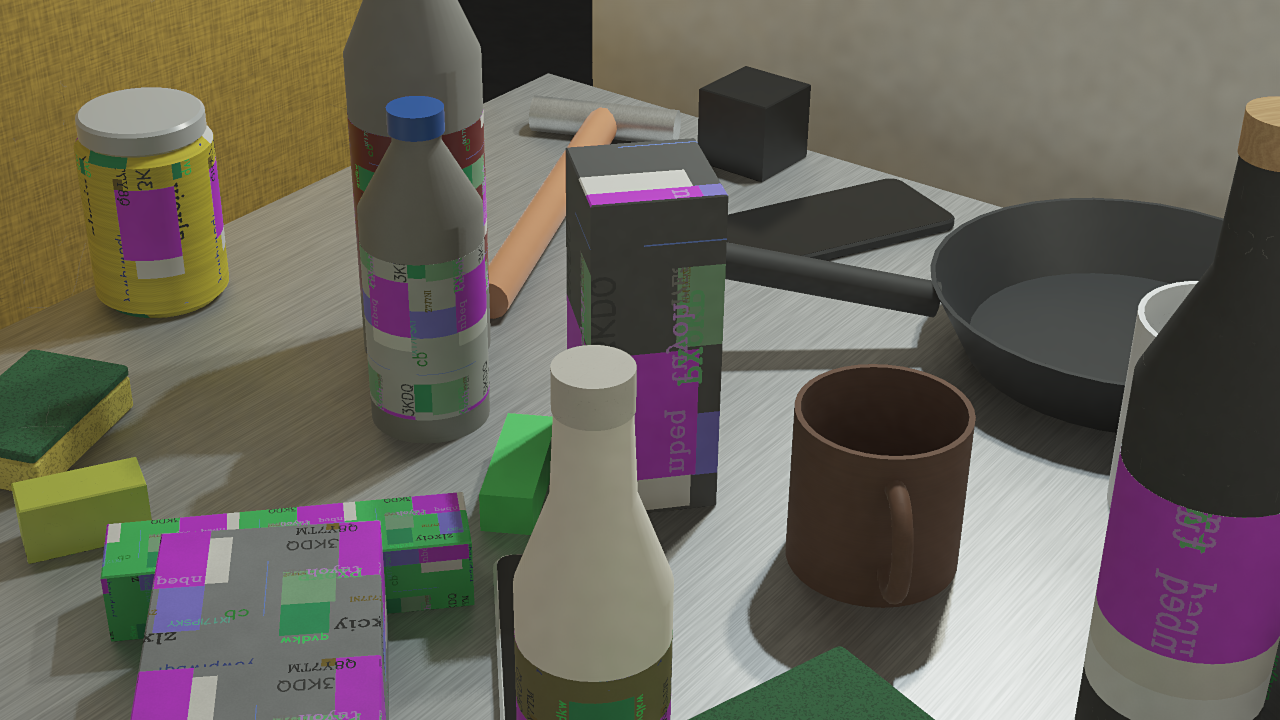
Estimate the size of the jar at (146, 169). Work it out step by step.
True size ≈ 14.0 cm
Endpoints: (135, 88), (168, 316)
Size in the image = √((168 - 135)² + (316 - 88)²) = 230 px
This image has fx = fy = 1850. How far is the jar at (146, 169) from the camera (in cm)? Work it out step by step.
Depth = focal length × true size / size in the image = 1850 × 14.0 / 230 = 112.6 cm
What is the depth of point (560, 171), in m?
1.27
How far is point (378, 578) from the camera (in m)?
0.81
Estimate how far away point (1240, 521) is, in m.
0.71
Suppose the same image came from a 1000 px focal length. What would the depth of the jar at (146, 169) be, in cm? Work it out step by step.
Depth = focal length × true size / size in the image = 1000 × 14.0 / 230 = 60.9 cm
